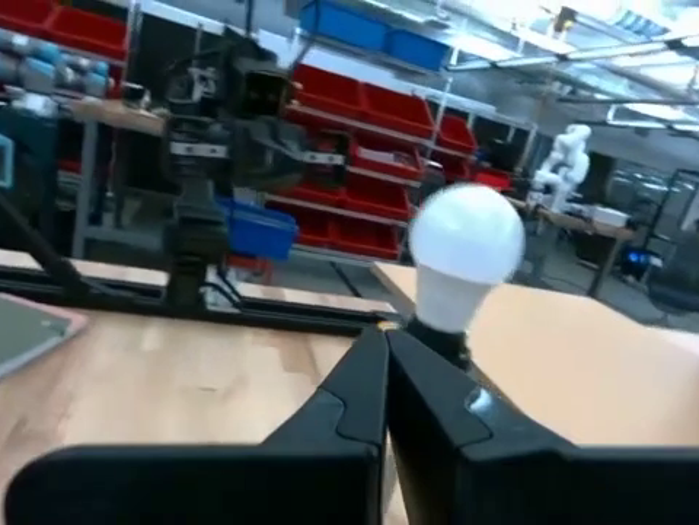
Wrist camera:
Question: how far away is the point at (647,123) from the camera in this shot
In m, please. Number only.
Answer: 5.176

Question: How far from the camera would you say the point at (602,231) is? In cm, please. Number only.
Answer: 326.5

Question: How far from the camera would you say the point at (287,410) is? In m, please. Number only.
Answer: 0.529

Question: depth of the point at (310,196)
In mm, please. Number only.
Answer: 3324

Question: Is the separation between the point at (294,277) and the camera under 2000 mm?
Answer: no

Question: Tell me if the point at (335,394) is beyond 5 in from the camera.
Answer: no

